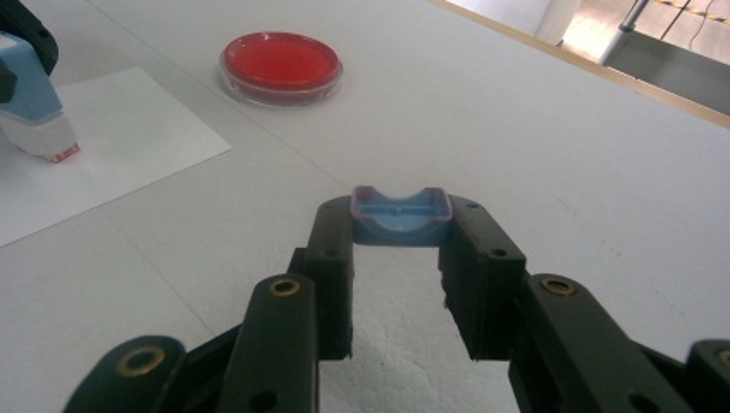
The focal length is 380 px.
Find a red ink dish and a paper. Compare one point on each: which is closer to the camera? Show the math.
Red ink dish: at (283, 67), depth ≈ 24.3 cm
Paper: at (145, 138), depth ≈ 19.5 cm
Compare the depths: 19.5 < 24.3
Answer: paper
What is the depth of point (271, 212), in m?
0.174
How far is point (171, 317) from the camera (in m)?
0.133
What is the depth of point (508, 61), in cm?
34.0
